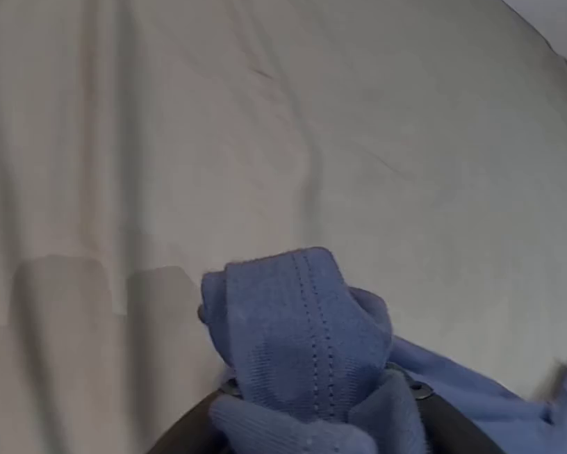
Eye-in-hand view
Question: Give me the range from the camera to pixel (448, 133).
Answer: 450 millimeters.

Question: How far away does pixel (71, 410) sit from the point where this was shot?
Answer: 177 millimeters.

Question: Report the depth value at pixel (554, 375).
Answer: 365 millimeters.

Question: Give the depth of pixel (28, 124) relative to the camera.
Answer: 222 millimeters.

